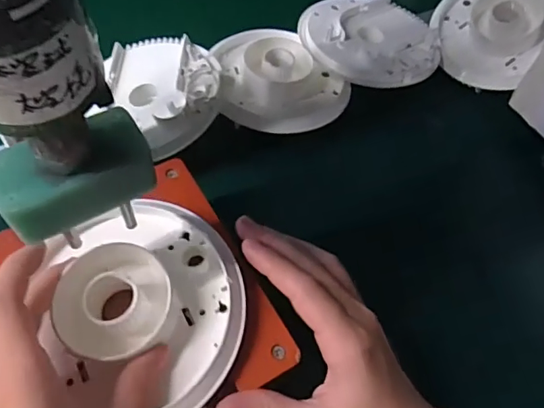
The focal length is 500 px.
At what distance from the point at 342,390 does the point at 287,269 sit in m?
0.062

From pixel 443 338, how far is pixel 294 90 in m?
0.280

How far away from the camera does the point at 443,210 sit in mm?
494

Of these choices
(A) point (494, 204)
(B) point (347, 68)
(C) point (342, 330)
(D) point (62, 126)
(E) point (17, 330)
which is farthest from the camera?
(A) point (494, 204)

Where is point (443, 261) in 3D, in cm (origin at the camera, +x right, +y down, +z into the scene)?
(16.9, 5.7, 49.4)

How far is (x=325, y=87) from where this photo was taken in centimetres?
42.7

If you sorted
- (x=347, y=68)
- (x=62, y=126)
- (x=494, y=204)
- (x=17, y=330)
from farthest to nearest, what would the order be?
1. (x=494, y=204)
2. (x=347, y=68)
3. (x=17, y=330)
4. (x=62, y=126)

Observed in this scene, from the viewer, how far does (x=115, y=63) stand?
0.405 meters

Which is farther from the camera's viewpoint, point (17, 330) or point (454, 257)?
point (454, 257)

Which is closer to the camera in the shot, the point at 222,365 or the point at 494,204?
the point at 222,365

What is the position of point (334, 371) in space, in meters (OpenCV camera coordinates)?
(0.029, 0.080, 0.237)

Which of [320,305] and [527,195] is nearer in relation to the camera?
[320,305]

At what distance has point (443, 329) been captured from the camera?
489mm

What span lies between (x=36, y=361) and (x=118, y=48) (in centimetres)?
29.7

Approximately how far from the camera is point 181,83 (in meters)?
0.379

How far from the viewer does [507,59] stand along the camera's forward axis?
437 mm

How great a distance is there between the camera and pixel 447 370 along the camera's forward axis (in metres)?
0.481

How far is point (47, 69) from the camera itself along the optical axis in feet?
0.432

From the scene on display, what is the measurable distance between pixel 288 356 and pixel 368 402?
4.7cm

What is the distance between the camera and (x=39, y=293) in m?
0.236

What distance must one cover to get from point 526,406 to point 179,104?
378mm

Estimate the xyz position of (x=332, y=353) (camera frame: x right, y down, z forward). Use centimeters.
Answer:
(2.9, 7.1, 23.8)

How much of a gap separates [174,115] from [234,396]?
20.8 centimetres
